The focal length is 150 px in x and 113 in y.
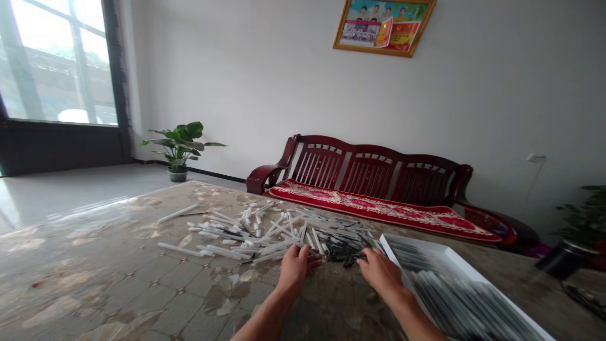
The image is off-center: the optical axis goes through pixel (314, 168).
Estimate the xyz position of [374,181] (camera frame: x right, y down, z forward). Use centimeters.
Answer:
(59.0, 17.6, 147.8)

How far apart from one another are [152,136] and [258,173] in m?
2.053

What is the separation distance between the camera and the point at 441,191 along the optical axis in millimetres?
1451

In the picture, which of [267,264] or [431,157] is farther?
[431,157]

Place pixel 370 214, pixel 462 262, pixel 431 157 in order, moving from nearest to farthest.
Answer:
pixel 462 262, pixel 370 214, pixel 431 157

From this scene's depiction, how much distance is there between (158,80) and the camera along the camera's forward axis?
153.9 cm

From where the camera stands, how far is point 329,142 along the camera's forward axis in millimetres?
1484

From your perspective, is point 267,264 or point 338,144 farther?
point 338,144

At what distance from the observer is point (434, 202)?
143.3 cm

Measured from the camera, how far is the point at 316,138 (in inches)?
58.15

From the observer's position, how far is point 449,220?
3.975ft

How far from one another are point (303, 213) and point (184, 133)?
1.811m

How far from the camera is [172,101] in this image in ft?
5.464

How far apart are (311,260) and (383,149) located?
1.424 m

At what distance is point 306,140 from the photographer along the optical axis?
1.480 meters

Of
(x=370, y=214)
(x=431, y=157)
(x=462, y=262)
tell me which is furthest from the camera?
(x=431, y=157)

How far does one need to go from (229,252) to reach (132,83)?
8.352 feet

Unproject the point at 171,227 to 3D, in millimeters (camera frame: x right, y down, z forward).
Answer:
(-422, 233, 439)

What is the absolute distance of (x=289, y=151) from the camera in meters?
1.508

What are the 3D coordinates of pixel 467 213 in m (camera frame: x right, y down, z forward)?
(1.291, 0.509, 1.259)

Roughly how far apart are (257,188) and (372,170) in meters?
1.064

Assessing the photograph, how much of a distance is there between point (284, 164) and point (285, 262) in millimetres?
1200
